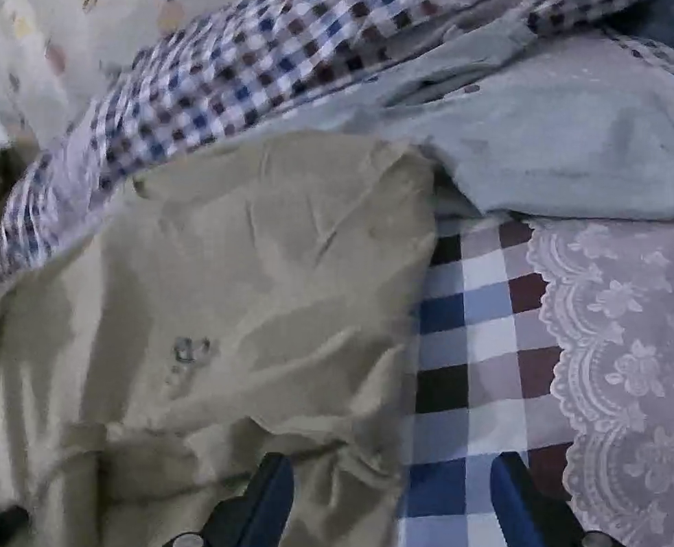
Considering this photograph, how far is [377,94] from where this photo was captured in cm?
45.3

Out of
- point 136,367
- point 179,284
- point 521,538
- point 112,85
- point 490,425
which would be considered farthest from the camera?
point 112,85

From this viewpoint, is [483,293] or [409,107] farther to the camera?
[409,107]

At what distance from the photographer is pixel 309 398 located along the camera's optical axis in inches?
7.62

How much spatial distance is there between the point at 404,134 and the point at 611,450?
29.7 centimetres

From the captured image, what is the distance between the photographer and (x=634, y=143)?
0.240m

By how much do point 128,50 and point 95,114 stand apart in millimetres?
525

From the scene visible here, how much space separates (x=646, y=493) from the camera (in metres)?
0.104

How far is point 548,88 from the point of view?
0.367 m

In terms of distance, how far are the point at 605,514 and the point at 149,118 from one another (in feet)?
2.707

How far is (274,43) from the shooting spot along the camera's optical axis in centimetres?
60.3

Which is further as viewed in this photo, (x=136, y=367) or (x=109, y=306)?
(x=109, y=306)

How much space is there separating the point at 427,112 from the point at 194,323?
29.8cm

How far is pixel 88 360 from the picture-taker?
27.9 cm

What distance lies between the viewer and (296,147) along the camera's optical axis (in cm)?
34.3

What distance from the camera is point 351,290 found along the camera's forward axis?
0.778 ft

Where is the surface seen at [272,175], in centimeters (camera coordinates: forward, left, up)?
(33.8, 5.4, 8.1)

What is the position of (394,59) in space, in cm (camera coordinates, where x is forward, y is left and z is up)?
(58.5, -7.5, 33.1)

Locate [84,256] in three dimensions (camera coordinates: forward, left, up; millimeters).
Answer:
(377, 259, 29)

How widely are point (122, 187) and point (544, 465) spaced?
18.51 inches

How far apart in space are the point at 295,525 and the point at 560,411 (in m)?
0.117

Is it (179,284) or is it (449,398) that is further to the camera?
(179,284)

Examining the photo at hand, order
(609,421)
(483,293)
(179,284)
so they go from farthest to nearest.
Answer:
1. (179,284)
2. (483,293)
3. (609,421)
